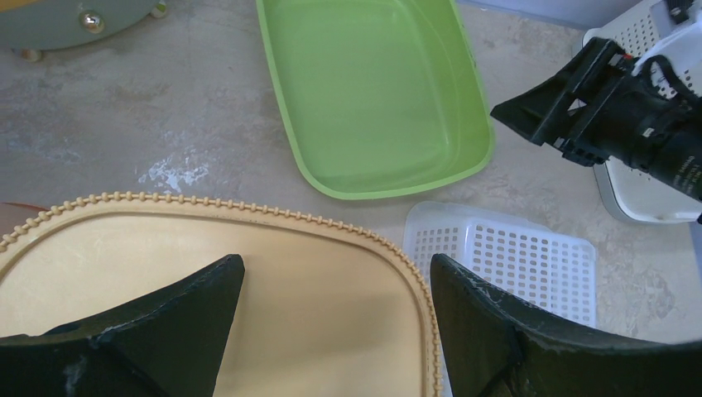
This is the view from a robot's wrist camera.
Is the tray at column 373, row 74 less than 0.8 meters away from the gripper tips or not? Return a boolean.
true
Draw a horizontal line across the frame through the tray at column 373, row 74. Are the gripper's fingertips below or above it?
below
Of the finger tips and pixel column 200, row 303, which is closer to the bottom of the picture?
pixel column 200, row 303
